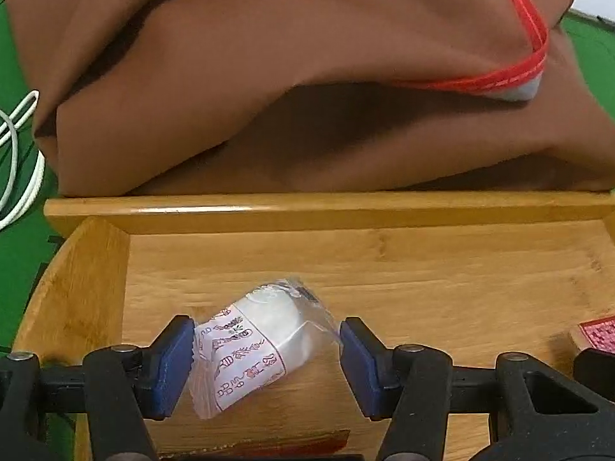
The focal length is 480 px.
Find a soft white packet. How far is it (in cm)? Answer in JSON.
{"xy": [278, 326], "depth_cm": 15.5}
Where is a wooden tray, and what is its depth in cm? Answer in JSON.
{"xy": [477, 277], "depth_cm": 22.6}
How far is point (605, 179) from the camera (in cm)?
24.6
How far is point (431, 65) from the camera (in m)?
0.190
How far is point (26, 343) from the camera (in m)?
0.152
